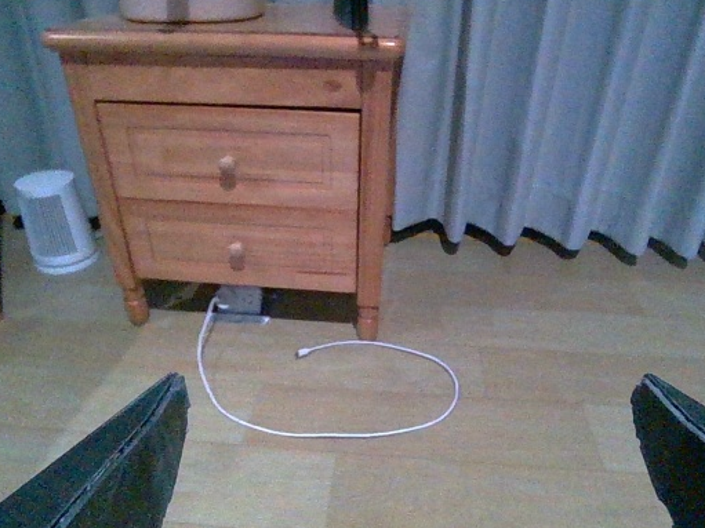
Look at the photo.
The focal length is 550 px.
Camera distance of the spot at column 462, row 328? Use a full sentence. The range from the camera to the spot at column 462, row 328 is 103.3 centimetres.
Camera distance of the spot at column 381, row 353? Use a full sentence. The range from the camera to the spot at column 381, row 353 is 96.2 centimetres.
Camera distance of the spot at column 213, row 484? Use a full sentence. The range from the camera to the spot at column 213, row 484 is 72.2 centimetres.
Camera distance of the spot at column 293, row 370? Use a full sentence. The range from the camera to the spot at column 293, row 370 is 92.3 centimetres.
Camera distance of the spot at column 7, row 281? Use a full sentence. The range from the camera to the spot at column 7, row 281 is 114.4 centimetres.
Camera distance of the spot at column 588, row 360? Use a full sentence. The range from the camera to the spot at column 588, row 360 is 95.8 centimetres.
